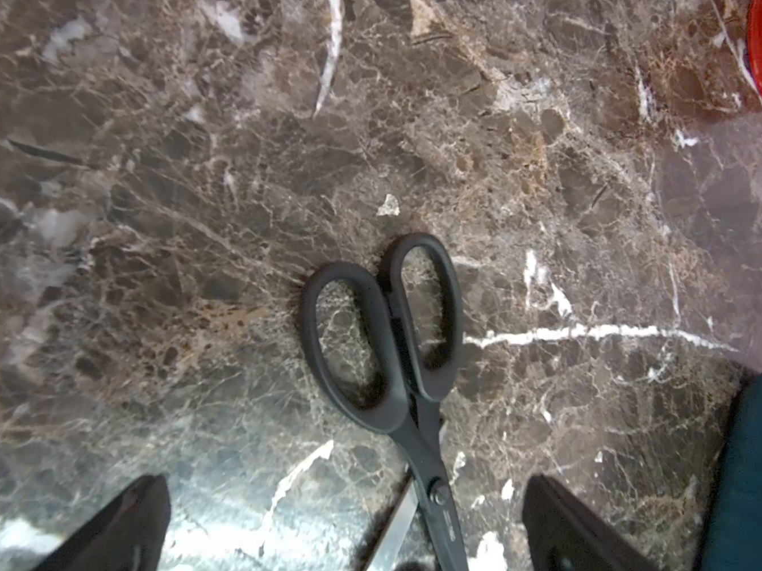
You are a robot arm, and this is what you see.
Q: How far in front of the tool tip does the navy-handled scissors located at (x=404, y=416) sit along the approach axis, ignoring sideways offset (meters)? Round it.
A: 0.05 m
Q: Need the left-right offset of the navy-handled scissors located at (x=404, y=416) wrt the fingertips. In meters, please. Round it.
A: right by 0.02 m
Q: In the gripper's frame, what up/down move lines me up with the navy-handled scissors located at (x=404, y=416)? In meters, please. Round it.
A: down by 0.02 m
